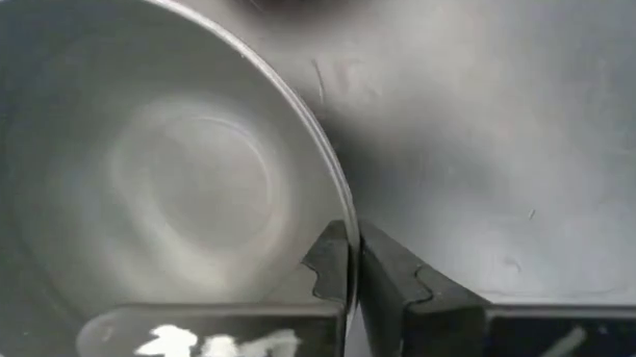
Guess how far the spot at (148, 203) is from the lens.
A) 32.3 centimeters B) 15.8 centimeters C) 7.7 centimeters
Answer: B) 15.8 centimeters
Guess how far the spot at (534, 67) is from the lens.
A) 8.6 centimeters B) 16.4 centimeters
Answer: B) 16.4 centimeters
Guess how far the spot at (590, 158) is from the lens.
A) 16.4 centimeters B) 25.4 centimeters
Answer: A) 16.4 centimeters
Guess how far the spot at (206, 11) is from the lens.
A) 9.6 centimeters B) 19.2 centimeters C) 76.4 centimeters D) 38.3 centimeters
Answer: B) 19.2 centimeters
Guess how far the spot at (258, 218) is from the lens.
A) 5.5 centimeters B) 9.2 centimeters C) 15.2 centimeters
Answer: C) 15.2 centimeters
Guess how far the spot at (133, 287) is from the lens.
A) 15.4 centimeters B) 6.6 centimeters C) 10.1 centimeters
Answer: A) 15.4 centimeters
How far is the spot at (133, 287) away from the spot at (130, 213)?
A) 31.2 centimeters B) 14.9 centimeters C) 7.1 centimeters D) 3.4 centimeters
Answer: D) 3.4 centimeters
